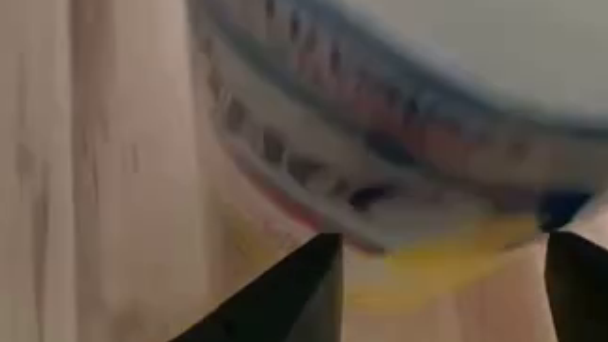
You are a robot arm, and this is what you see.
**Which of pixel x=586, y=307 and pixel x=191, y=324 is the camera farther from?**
Pixel x=191, y=324.

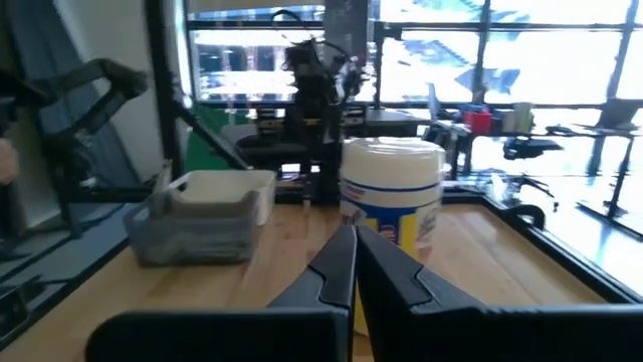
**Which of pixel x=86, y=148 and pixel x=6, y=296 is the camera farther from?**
Pixel x=86, y=148.

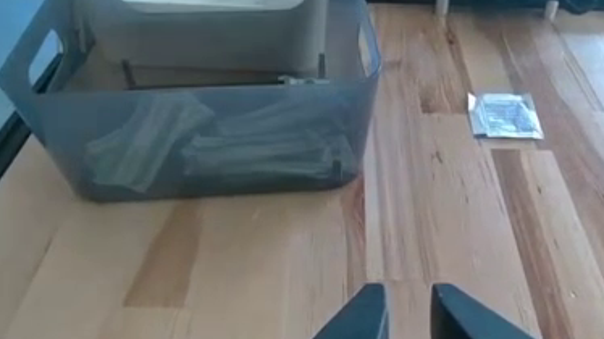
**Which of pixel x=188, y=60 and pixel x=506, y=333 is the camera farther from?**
Pixel x=188, y=60.

